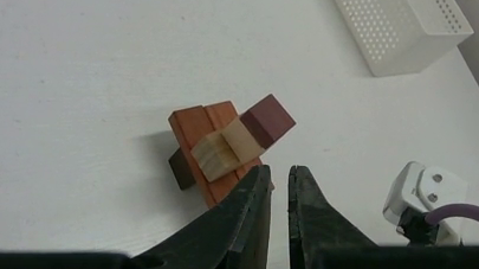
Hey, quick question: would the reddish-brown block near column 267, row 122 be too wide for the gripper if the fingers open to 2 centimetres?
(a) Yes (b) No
a
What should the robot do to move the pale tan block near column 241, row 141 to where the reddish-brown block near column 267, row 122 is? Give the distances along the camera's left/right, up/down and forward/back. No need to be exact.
right: 2 centimetres, up: 1 centimetre and back: 1 centimetre
